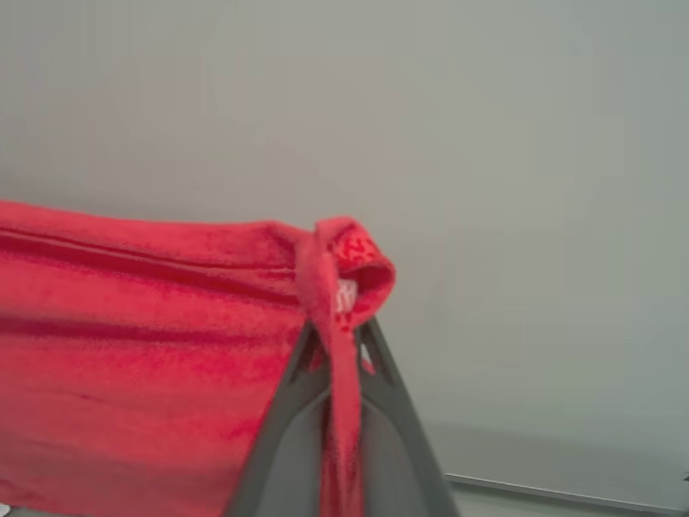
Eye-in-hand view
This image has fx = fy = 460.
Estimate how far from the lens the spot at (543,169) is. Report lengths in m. The camera is 0.266 m from the spot at (543,169).
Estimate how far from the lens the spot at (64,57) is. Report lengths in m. The camera is 0.237 m from the spot at (64,57).
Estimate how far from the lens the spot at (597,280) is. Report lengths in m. The camera is 0.322 m from the spot at (597,280).
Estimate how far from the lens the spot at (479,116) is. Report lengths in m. The camera is 0.247 m from the spot at (479,116).
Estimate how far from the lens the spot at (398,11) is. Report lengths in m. The camera is 0.215 m from the spot at (398,11).
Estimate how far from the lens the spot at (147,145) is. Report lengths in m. The camera is 0.271 m from the spot at (147,145).
